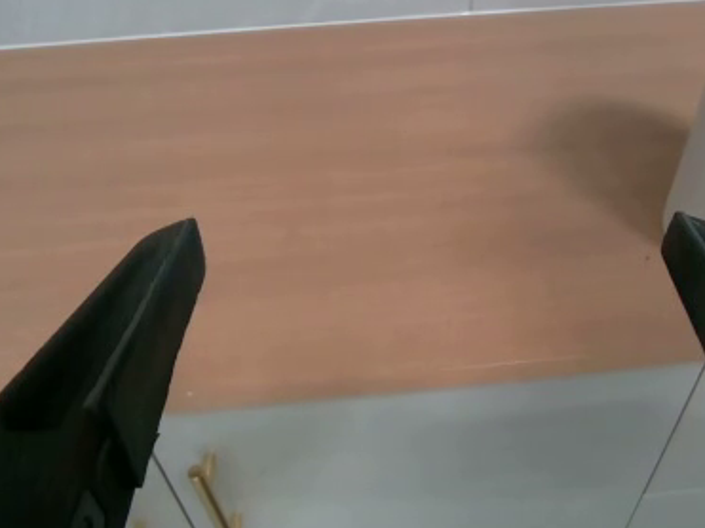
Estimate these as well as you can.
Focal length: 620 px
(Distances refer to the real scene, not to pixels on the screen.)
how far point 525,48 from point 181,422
approx. 60.4 centimetres
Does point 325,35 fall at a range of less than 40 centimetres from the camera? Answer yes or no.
no
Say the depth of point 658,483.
approx. 55.1 centimetres
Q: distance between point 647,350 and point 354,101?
approx. 40.2 centimetres
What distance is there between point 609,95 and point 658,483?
approx. 39.9 centimetres
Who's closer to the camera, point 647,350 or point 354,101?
point 647,350
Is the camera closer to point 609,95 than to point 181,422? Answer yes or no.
no
